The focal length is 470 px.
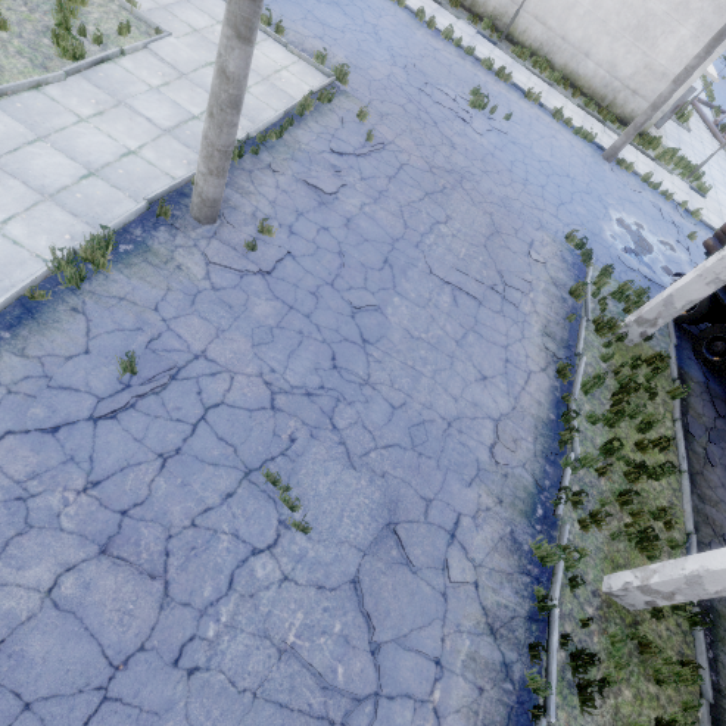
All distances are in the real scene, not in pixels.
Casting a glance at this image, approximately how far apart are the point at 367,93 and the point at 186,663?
14.5m

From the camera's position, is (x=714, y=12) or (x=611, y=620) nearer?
(x=611, y=620)

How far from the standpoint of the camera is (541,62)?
22660mm

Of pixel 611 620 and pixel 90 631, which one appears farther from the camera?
pixel 611 620

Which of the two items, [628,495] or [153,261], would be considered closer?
[153,261]

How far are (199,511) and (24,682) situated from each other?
225cm

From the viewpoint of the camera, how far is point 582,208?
16.1m

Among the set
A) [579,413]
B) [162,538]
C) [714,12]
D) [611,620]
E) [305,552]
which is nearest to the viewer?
[162,538]

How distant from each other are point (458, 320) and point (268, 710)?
759 centimetres

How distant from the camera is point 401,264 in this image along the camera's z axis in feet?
33.9

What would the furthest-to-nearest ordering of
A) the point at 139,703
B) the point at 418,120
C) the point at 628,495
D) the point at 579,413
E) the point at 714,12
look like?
the point at 714,12
the point at 418,120
the point at 579,413
the point at 628,495
the point at 139,703

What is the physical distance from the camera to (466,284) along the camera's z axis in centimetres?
1085

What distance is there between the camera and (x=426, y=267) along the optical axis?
10.6m

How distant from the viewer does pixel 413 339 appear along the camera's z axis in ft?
30.2

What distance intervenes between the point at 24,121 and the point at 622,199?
1854 cm

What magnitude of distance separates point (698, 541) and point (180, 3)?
17386 millimetres

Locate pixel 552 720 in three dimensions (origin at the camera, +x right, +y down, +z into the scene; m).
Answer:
(2.52, 4.76, 6.11)

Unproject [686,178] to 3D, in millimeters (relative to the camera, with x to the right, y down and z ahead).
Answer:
(15498, -8769, 23237)

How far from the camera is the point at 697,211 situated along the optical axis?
20263mm

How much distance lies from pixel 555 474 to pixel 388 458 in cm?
354

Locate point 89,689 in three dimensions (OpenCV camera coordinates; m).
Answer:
(-2.72, 3.25, 4.50)

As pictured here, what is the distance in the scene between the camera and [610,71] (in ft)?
73.4

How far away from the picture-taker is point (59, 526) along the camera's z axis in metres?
5.14
